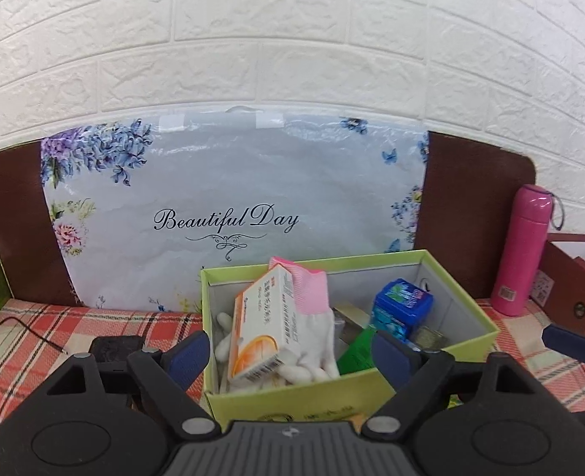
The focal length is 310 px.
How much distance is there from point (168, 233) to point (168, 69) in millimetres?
196

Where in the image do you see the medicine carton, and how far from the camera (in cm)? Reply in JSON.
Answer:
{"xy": [262, 322], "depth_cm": 27.2}

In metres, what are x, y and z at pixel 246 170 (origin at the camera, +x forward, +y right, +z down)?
(0.336, -0.051, -0.075)

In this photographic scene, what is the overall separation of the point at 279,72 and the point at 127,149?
19.0cm

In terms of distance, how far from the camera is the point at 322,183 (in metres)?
0.35

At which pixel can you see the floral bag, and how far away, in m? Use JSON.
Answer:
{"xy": [227, 208], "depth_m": 0.353}

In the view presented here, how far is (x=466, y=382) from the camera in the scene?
79 millimetres

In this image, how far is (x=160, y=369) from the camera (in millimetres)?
84

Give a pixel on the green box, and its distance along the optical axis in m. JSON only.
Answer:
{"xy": [336, 388], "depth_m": 0.218}

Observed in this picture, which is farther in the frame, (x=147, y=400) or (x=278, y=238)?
(x=278, y=238)

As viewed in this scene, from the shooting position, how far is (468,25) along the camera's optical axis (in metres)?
0.29

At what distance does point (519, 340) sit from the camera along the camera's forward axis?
0.34 m

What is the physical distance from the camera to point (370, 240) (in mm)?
385

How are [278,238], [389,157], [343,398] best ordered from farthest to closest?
[278,238] → [389,157] → [343,398]

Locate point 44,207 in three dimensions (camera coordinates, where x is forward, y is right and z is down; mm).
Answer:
(322, -332, -47)

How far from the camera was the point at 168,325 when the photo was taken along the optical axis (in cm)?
37.3

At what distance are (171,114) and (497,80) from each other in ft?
1.39

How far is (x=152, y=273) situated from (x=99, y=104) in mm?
229

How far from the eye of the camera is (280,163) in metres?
0.34

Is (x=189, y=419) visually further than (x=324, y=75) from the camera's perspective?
No
